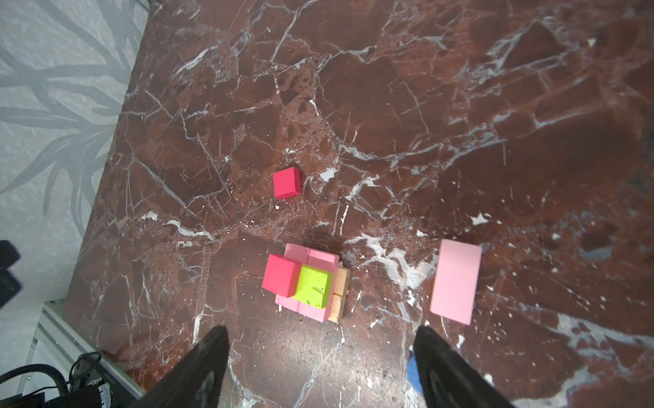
Interpolating halfway from the pink bar at column 460, row 257 toward the red cube at column 287, row 177, is the new point to the right or left of where you started?
Answer:
left
Using a depth slice that isolates whichever of the pink bar at column 460, row 257 and the red cube at column 287, row 177 is nearer, would the slice contain the red cube at column 287, row 177?
Answer:
no
Were this image turned on its side counterclockwise, would the pink bar at column 460, row 257 be shown above or below the red cube at column 287, row 177?
Answer:
above
If y coordinates were measured upward from the bottom edge of the photo, which of the pink bar at column 460, row 257 or the red cube at column 287, row 177 would have the smaller y?
Answer:
the pink bar
